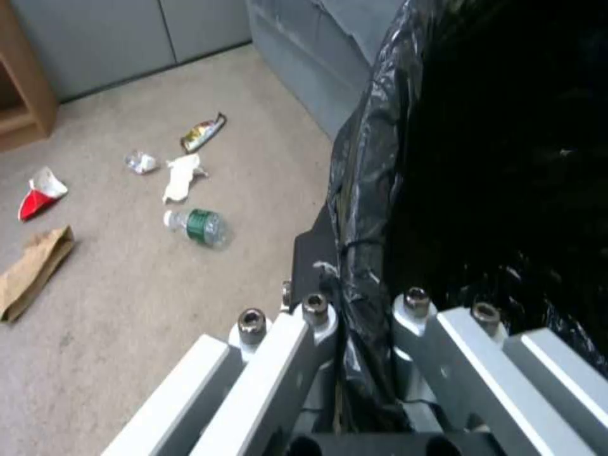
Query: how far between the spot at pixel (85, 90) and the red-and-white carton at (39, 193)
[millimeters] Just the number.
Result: 705
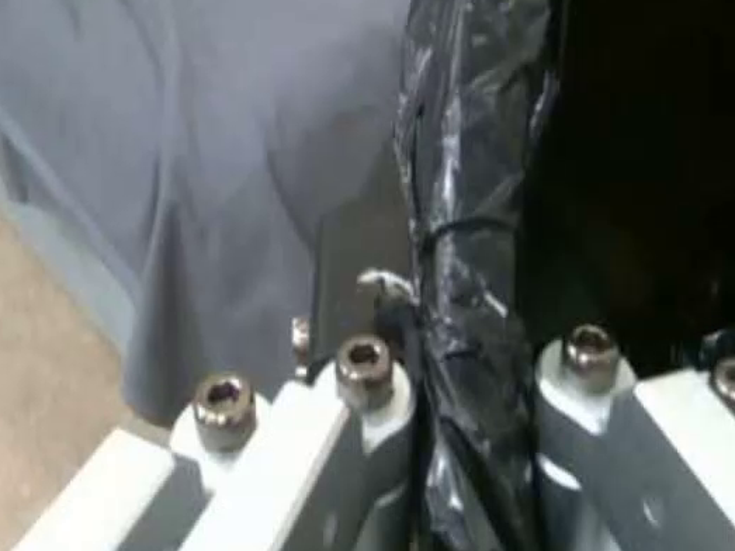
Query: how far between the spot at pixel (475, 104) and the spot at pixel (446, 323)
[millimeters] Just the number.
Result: 25
